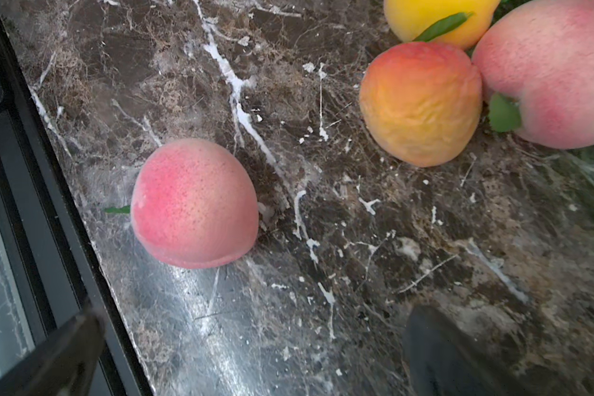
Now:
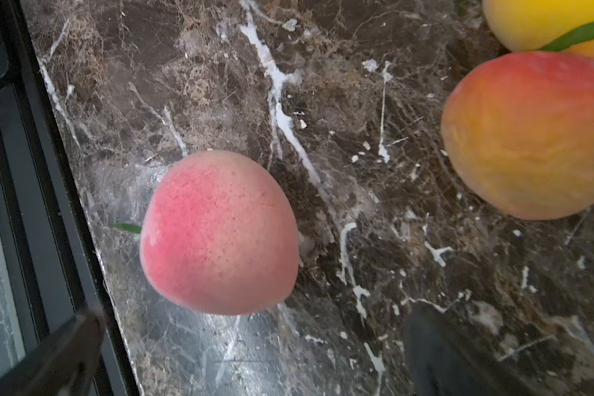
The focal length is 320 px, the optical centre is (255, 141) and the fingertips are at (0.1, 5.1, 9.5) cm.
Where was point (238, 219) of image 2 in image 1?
[205, 180]
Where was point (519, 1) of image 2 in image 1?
[402, 8]
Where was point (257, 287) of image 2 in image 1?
[224, 233]
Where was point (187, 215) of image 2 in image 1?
[166, 181]
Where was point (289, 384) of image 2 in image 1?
[261, 325]
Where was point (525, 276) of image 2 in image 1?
[434, 213]
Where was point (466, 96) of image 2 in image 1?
[368, 79]
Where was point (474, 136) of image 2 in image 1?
[375, 107]
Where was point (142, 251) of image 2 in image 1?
[132, 216]
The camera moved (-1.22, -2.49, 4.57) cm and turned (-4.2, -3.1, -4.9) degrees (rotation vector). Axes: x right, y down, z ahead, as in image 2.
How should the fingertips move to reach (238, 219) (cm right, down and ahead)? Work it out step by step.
In image 1: (205, 180)
Lens distortion: small
Without the rotation = (205, 180) rotated by (4.2, 3.1, 4.9) degrees = (221, 153)
Parallax in y = 153 − 219 = -66 px
Pixels from centre = 153 − 141 = 12 px
Depth = (focal length × move down − pixels from centre × move ahead) / parallax = (320 × (-2.49) − 12 × 4.57) / (-66) = (-796.8 − 54.84) / (-66) = -851.64 / (-66) = 12.9 cm
Right of the camera ≈ -0.7 cm
Down from the camera ≈ 2.9 cm
Offset = (right, down, depth) − fingertips = (-0.7, 2.9, 12.9) − (0.1, 5.1, 9.5) = (-0.8, -2.2, 3.4) cm
Would the fingertips close on that exact spot? no
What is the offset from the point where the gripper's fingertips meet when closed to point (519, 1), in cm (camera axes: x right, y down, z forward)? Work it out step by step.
In image 1: (402, 8)
Lens distortion: small
Without the rotation = (402, 8) rotated by (4.2, 3.1, 4.9) degrees = (442, -10)
Parallax in x = 442 − 519 = -77 px
Pixels from centre = 442 − 255 = 187 px
Depth = (focal length × move right − pixels from centre × move ahead) / parallax = (320 × (-1.22) − 187 × 4.57) / (-77) = (-390.4 − 854.59) / (-77) = -1244.99 / (-77) = 16.2 cm
Right of the camera ≈ 13.4 cm
Down from the camera ≈ -6.6 cm
Offset = (right, down, depth) − fingertips = (13.4, -6.6, 16.2) − (0.1, 5.1, 9.5) = (13.3, -11.7, 6.7) cm
Would the fingertips close on that exact spot? no
